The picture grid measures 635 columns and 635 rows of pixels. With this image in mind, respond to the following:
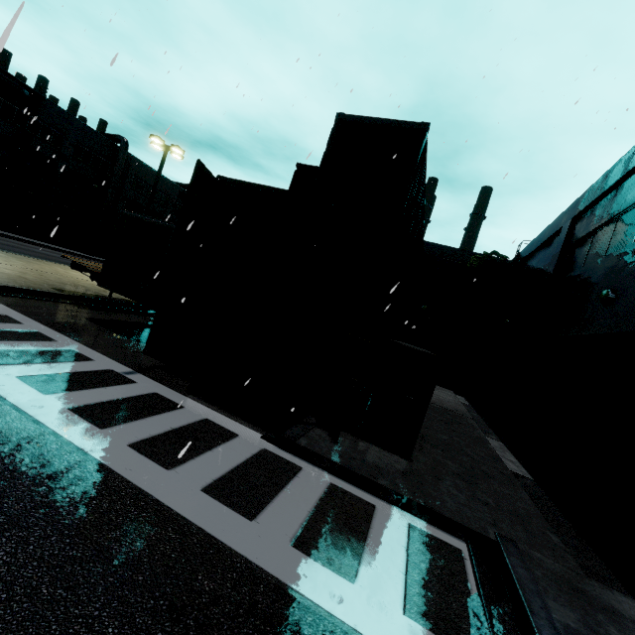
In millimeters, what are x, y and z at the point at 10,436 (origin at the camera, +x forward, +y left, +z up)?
(4141, 4005, -1546)

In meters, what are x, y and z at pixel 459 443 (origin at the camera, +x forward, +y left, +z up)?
(10.21, -4.58, -4.04)

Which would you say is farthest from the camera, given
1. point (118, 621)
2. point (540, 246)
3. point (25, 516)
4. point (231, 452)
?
point (540, 246)

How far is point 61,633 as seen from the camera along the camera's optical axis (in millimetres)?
2311

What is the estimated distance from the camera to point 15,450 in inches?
154

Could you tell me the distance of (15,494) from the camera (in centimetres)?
331

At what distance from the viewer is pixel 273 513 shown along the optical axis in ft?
14.3

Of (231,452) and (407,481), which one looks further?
(407,481)

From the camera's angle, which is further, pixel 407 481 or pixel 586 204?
pixel 586 204

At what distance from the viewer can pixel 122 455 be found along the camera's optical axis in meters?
4.49

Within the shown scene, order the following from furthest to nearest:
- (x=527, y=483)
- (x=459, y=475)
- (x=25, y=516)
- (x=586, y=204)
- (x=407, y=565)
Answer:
(x=586, y=204) → (x=527, y=483) → (x=459, y=475) → (x=407, y=565) → (x=25, y=516)

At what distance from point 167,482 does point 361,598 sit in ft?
9.03

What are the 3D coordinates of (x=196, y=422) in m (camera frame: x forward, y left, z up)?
(6.23, 2.37, -2.05)

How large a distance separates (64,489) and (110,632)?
1792 millimetres

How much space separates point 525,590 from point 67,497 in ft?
18.4

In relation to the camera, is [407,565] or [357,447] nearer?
[407,565]

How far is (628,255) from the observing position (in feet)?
29.2

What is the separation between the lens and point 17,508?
3.17 metres

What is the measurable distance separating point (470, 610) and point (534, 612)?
70 centimetres

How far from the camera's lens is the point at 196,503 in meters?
4.05

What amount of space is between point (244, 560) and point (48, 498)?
86.8 inches

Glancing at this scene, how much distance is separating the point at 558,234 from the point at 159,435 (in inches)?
745

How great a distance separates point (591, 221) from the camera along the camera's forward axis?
12203 millimetres
